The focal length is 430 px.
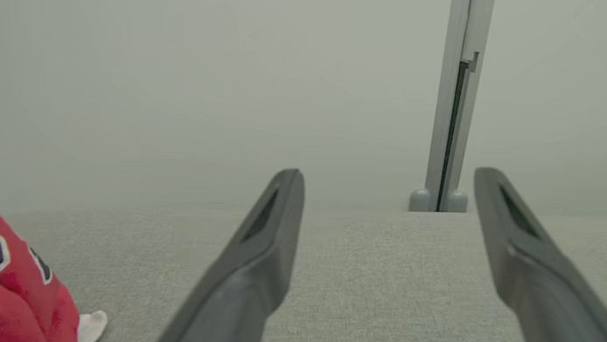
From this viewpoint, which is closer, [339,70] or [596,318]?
[596,318]

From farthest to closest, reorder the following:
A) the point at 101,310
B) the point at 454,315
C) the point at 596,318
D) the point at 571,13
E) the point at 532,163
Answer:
the point at 532,163 > the point at 571,13 > the point at 101,310 > the point at 454,315 > the point at 596,318

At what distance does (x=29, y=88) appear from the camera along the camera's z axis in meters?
0.745

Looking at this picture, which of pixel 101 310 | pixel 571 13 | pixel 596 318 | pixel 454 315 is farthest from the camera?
pixel 571 13

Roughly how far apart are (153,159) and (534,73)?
2.189 feet

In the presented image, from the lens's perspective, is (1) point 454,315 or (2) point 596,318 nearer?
(2) point 596,318

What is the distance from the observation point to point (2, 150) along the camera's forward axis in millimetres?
788

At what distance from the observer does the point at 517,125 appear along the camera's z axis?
71.5 centimetres

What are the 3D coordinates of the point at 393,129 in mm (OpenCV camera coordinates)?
(156, -70, 737)

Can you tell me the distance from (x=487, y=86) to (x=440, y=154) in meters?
0.148

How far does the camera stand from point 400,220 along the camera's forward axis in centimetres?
44.7

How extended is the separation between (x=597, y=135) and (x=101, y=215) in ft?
2.574

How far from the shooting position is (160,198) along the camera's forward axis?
2.666ft

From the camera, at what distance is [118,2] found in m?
0.686

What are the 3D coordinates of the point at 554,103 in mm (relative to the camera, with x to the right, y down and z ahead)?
(446, -120, 693)

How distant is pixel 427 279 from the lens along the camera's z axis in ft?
1.120

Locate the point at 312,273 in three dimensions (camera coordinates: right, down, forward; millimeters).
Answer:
(9, 83, 354)

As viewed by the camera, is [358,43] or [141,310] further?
[358,43]

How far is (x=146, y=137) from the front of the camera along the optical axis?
0.769 metres

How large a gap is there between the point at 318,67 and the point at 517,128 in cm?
36.9

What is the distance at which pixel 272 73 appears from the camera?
28.10 inches

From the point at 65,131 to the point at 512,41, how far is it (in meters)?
0.744

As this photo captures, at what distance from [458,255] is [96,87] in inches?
24.38
